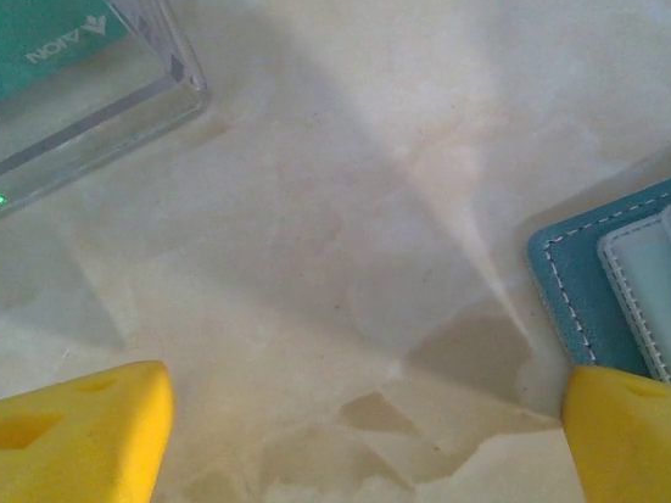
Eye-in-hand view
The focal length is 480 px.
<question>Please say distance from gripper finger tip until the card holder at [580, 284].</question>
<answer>roughly 4.5 cm</answer>
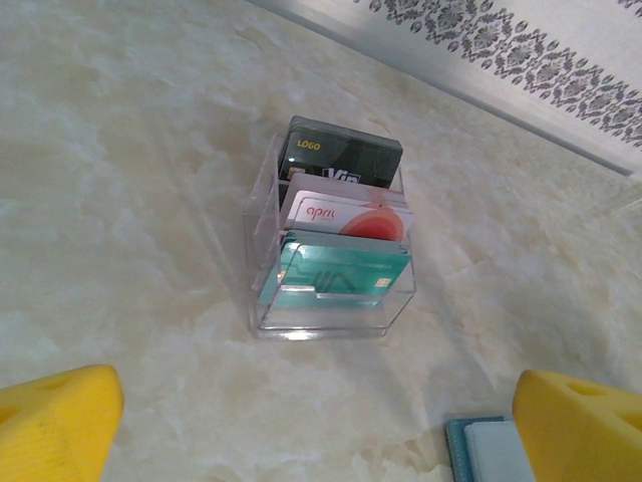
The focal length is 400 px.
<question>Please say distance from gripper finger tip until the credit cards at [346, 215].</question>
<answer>roughly 16.6 cm</answer>
